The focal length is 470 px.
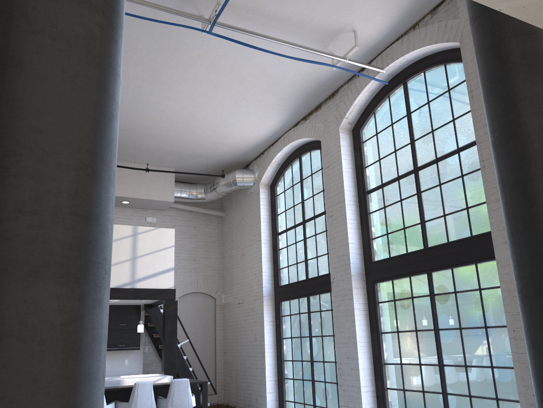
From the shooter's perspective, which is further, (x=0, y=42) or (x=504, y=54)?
(x=504, y=54)

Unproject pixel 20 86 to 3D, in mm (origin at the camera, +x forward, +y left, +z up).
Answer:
(1615, 860, 428)

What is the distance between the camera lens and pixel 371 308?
6935mm

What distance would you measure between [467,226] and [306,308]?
3.86 m

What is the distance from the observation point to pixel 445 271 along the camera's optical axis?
230 inches

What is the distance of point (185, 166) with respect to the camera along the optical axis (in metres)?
10.9

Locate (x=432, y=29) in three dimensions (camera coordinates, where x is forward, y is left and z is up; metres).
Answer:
(5.96, -2.04, 2.30)

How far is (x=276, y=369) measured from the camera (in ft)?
30.6

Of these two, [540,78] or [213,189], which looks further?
[213,189]

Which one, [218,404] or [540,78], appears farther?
[218,404]

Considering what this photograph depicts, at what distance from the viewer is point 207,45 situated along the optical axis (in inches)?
258

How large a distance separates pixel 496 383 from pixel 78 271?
495cm

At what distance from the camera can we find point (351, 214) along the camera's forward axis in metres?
7.31

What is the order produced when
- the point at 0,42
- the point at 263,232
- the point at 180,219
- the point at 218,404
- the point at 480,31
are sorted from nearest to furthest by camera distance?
the point at 0,42, the point at 480,31, the point at 263,232, the point at 218,404, the point at 180,219

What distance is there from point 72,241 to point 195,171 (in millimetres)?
9820

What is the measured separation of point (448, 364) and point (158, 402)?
13.8 ft

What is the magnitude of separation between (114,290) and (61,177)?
6.76 meters

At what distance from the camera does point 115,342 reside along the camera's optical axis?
9577 mm

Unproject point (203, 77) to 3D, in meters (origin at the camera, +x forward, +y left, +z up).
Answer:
(7.34, 1.06, 2.08)

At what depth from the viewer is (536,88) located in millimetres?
3178

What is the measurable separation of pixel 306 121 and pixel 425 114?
8.81 feet

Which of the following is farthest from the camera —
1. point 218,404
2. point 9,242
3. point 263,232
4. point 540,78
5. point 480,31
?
point 218,404

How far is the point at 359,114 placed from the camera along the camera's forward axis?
24.9ft
